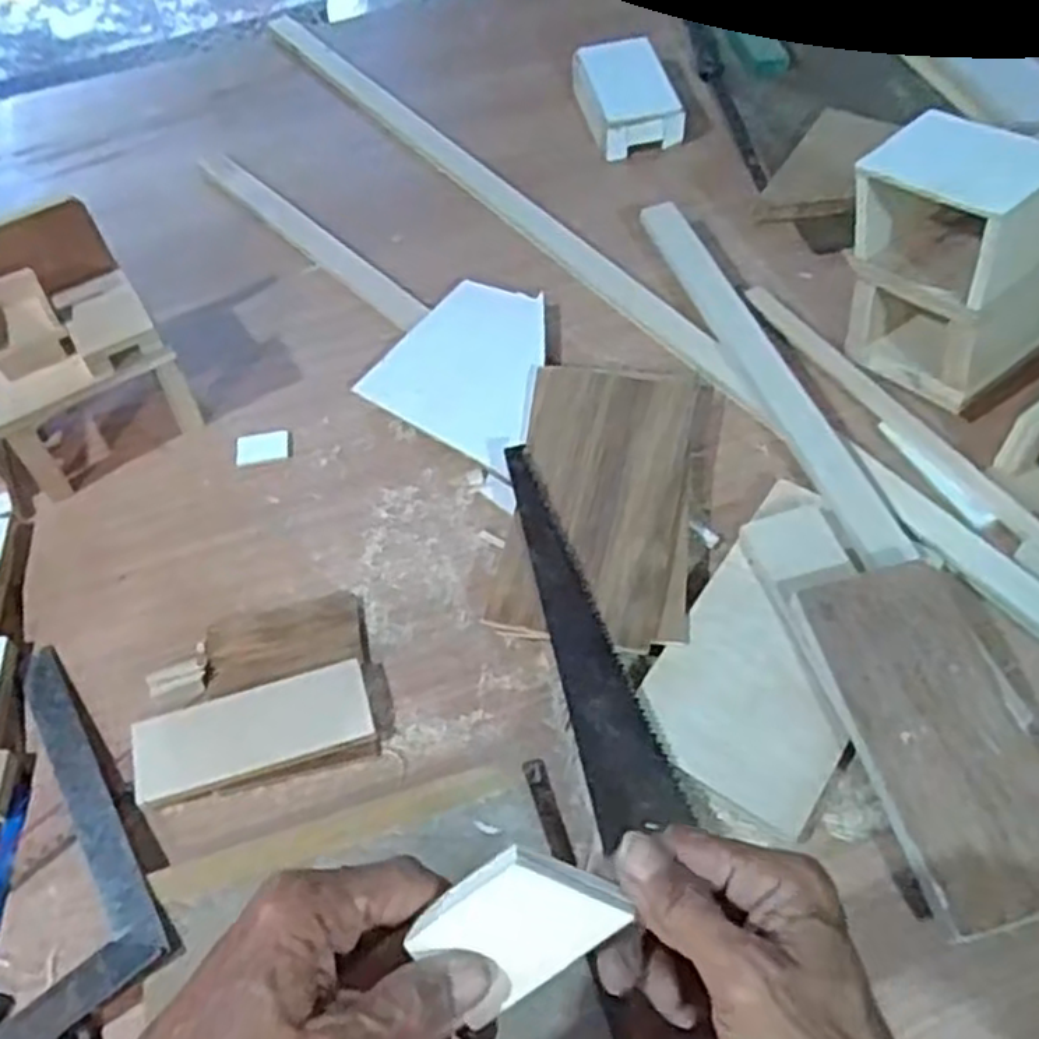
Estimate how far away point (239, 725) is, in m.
0.605
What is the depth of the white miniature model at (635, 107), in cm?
96.7
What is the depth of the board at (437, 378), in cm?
78.3
